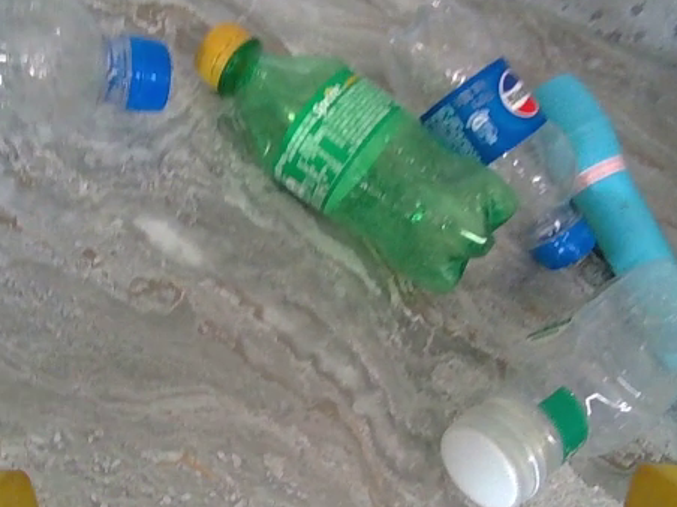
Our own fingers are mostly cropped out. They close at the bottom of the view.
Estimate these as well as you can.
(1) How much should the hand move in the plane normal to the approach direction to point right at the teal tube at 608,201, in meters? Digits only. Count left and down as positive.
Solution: [-0.166, 0.034]
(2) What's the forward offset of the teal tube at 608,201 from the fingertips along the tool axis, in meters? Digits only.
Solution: 0.262
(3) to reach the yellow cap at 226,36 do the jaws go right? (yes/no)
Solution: no
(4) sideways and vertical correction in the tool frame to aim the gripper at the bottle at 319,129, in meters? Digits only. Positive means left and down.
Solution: [0.003, -0.023]
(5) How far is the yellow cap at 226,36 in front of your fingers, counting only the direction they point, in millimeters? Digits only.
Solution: 220
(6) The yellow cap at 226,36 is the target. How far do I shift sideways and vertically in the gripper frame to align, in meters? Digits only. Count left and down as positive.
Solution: [0.046, -0.057]
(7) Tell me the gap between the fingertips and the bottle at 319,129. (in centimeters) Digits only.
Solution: 18.2
